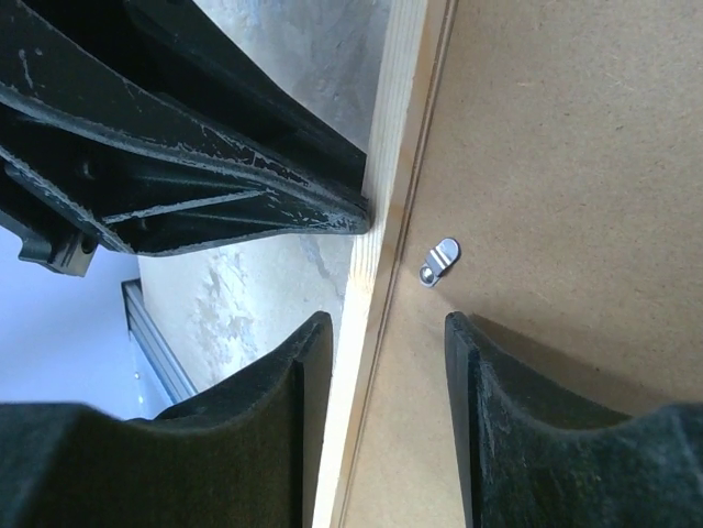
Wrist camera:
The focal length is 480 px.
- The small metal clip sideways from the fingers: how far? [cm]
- right 1.8 cm
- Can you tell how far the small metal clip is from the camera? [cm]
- 15.1 cm
